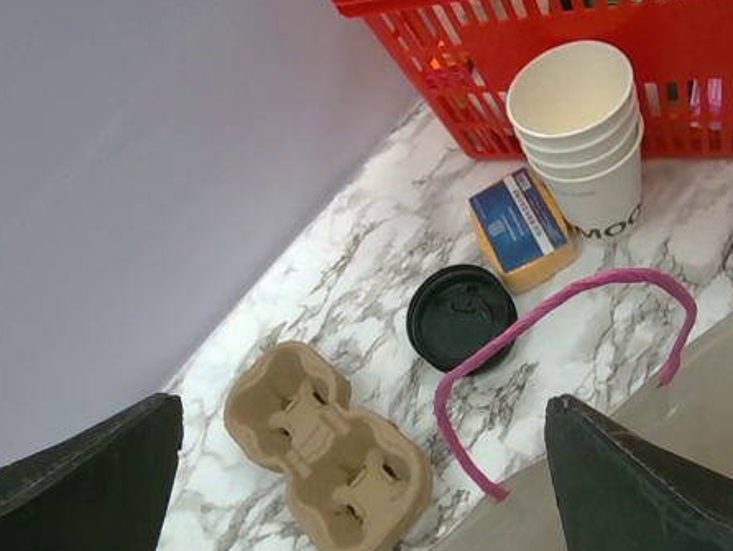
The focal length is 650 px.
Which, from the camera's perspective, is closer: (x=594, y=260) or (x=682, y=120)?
(x=682, y=120)

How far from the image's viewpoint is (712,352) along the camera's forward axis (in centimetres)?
23.8

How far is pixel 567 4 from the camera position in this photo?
465 millimetres

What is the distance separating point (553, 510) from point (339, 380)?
1.002 ft

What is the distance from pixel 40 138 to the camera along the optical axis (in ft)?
1.81

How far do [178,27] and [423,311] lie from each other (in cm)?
32.8

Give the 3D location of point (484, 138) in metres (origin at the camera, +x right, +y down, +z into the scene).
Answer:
(0.117, -0.134, 0.645)

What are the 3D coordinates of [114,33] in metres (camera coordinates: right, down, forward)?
(-0.208, -0.198, 0.554)

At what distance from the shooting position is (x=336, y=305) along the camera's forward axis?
0.68 metres

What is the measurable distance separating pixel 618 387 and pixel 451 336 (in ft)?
0.47

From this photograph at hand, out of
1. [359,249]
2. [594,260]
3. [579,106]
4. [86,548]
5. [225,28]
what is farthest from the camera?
[359,249]

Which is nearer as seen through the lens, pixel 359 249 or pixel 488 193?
pixel 488 193

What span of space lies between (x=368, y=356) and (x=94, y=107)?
1.069 ft

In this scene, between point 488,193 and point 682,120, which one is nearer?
point 682,120

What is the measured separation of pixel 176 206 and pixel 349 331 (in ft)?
0.70

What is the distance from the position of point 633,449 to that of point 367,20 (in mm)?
497

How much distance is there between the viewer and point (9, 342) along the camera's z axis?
603 mm

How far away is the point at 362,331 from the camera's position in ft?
2.10

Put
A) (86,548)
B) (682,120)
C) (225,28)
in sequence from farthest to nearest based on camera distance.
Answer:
1. (225,28)
2. (682,120)
3. (86,548)

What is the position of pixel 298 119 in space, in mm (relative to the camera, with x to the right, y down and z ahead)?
(-72, -164, 701)

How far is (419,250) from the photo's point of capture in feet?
2.17

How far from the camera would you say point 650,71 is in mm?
486

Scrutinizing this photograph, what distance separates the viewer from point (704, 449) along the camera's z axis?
0.31 metres
